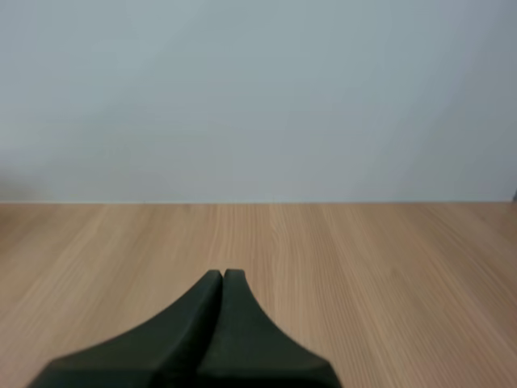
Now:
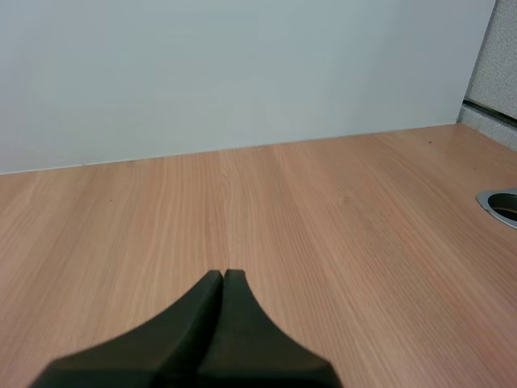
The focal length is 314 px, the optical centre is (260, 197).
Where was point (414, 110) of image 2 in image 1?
[467, 184]
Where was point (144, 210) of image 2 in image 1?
[196, 255]
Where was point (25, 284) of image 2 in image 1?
[86, 313]
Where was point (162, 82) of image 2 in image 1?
[228, 138]
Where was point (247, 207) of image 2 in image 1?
[294, 266]
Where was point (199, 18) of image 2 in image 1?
[269, 88]
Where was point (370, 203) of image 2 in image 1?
[418, 278]
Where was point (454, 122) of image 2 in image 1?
[510, 199]
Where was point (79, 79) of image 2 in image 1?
[156, 130]
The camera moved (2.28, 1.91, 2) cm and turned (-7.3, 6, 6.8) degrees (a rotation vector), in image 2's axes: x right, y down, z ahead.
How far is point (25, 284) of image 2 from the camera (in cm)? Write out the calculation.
In image 1: (86, 313)
Lens distortion: small
Corrected for the turn = (86, 313) rotated by (7.3, -6, -6.8) degrees = (63, 297)
Parallax in x = 63 - 25 = 38 px
Pixels from centre = 63 - 260 = -197 px
Depth = (focal length * move right - pixels from centre * move ahead) / parallax = (314 * 2.28 - (-197) * 2) / 38 = (715.92 - (-394)) / 38 = 1109.92 / 38 = 29.2 cm
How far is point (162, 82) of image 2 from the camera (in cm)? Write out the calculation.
In image 1: (228, 138)
Lens distortion: small
Corrected for the turn = (228, 138) rotated by (7.3, -6, -6.8) degrees = (183, 100)
Parallax in x = 183 - 162 = 21 px
Pixels from centre = 183 - 260 = -77 px
Depth = (focal length * move right - pixels from centre * move ahead) / parallax = (314 * 2.28 - (-77) * 2) / 21 = (715.92 - (-154)) / 21 = 869.92 / 21 = 41.4 cm
